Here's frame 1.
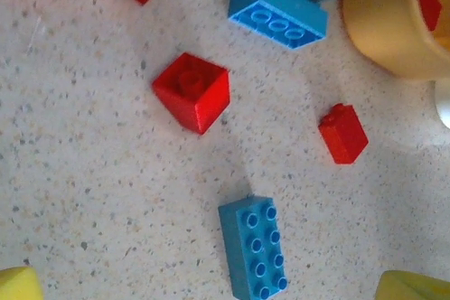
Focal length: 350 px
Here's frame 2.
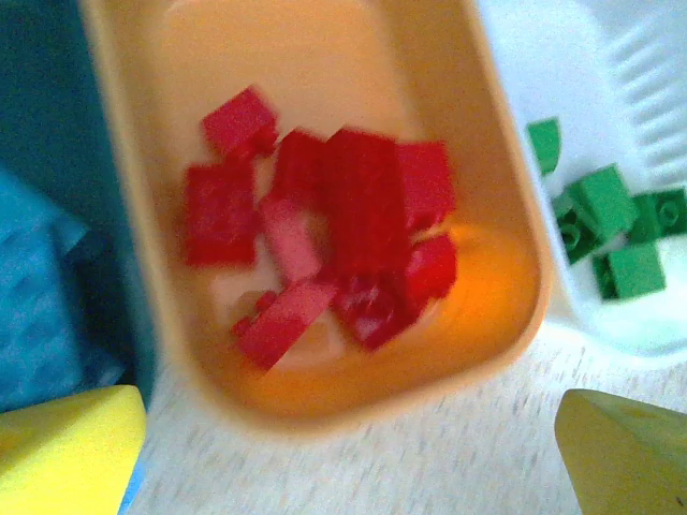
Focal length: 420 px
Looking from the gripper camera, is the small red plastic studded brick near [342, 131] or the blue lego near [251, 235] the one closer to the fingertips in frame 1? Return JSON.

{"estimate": "blue lego"}

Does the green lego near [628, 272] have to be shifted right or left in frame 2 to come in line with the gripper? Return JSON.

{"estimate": "left"}

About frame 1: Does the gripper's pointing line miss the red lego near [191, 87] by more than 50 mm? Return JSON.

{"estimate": false}

